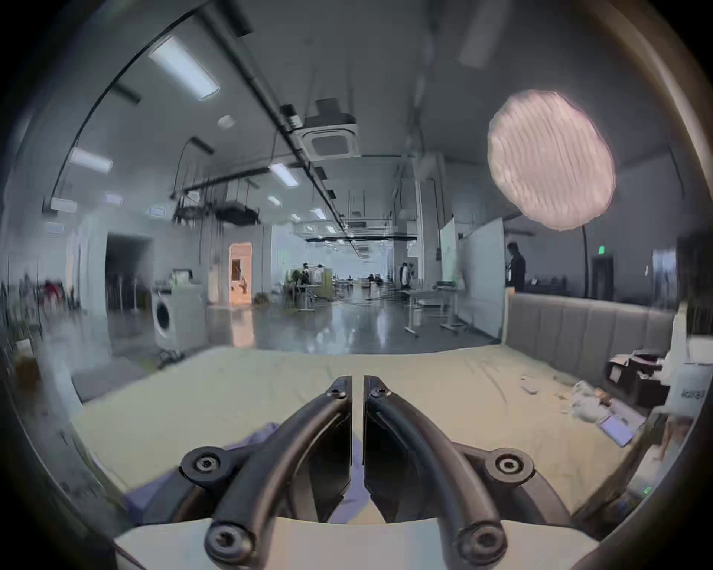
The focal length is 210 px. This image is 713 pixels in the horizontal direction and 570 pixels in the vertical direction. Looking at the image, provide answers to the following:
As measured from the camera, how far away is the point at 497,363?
1.060 metres

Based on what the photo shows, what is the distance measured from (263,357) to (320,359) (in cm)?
32.4

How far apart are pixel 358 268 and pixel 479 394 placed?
20.885ft

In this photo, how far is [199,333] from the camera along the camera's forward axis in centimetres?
217.8

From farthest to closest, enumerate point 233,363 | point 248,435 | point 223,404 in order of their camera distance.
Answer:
point 233,363 > point 223,404 > point 248,435

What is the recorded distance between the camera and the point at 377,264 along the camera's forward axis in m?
6.994

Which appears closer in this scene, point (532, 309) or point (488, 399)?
point (488, 399)

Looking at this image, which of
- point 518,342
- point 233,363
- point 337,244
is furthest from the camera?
point 337,244

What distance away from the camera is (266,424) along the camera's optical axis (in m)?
0.513

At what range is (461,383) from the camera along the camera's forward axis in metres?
0.858

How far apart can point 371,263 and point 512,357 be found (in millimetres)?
6025

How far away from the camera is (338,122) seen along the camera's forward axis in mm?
2869

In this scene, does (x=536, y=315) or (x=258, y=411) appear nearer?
(x=258, y=411)

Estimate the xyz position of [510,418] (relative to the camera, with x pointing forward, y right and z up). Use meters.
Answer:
(0.526, 0.549, -0.473)

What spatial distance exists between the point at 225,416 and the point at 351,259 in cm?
662.6

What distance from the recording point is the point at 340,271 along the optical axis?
276.18 inches

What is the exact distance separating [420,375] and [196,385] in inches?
40.41

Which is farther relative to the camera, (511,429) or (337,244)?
(337,244)

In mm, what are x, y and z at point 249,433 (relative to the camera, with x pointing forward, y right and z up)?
(451, -302, -418)

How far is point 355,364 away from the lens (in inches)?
43.71

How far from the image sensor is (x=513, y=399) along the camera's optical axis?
2.100 feet

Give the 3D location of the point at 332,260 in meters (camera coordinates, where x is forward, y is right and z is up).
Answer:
(7.013, -0.824, 0.860)

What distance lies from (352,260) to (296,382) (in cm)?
629.9
